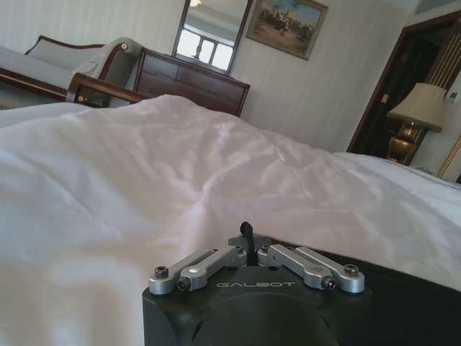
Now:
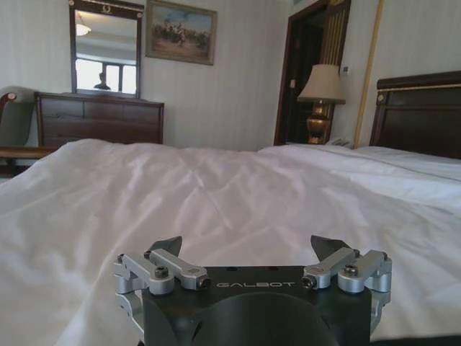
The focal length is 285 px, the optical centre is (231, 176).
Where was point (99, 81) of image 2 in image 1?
[195, 53]
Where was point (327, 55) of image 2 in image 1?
[436, 76]
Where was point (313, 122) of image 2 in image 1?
[397, 142]
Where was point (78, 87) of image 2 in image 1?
[178, 52]
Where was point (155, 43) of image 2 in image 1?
[258, 26]
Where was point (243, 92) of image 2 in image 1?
[329, 94]
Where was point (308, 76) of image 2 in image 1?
[407, 93]
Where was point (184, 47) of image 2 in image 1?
[284, 36]
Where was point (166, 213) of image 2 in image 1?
[252, 169]
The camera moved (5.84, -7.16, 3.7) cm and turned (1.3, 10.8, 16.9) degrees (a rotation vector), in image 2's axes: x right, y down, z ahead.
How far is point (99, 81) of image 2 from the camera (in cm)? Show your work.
Same point in image 1: (195, 53)
Lens distortion: small
Without the rotation = (195, 53) rotated by (-1.3, -10.8, -16.9) degrees = (104, 79)
Disparity in x = 104 - 99 = 5 px, too small to triangulate
Depth by eye: about 311.6 cm
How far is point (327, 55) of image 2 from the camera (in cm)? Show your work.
Same point in image 1: (436, 76)
Lens distortion: small
Without the rotation = (436, 76) rotated by (-1.3, -10.8, -16.9) degrees = (331, 50)
Disparity in y = 50 - 55 = -5 px, too small to triangulate
Depth by eye: about 288.3 cm
